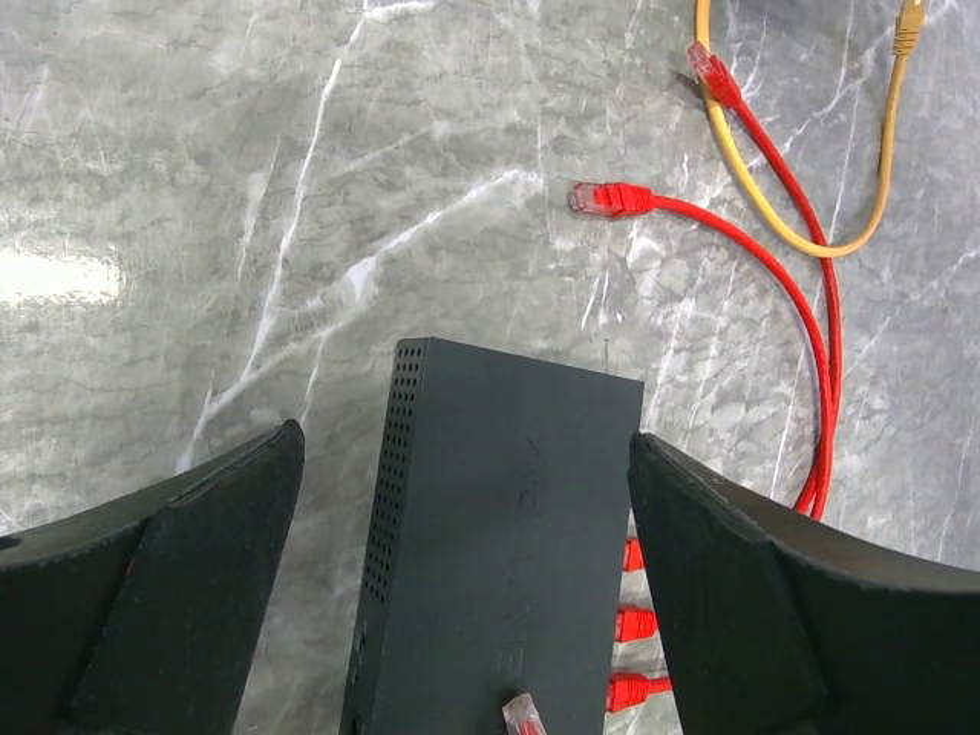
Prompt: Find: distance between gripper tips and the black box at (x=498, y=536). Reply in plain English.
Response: Measured from the fingertips, the black box is 2.8 inches away.

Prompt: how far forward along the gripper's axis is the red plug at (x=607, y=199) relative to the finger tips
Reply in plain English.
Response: Looking down the gripper's axis, the fingertips are behind the red plug at (x=607, y=199) by 5.4 inches.

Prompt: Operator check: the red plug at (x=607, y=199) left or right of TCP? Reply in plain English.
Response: Measured against the claw, the red plug at (x=607, y=199) lies right.

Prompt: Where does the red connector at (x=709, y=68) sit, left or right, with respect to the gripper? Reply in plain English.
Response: Horizontally, the red connector at (x=709, y=68) is offset from the gripper to the right.

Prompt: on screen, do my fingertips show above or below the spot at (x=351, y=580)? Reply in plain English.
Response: In the image, the fingertips are above the spot at (x=351, y=580).

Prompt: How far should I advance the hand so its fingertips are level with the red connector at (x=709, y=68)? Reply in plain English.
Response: Looking down the gripper's axis, the fingertips are behind the red connector at (x=709, y=68) by 8.1 inches.

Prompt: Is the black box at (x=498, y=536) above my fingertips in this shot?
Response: No.

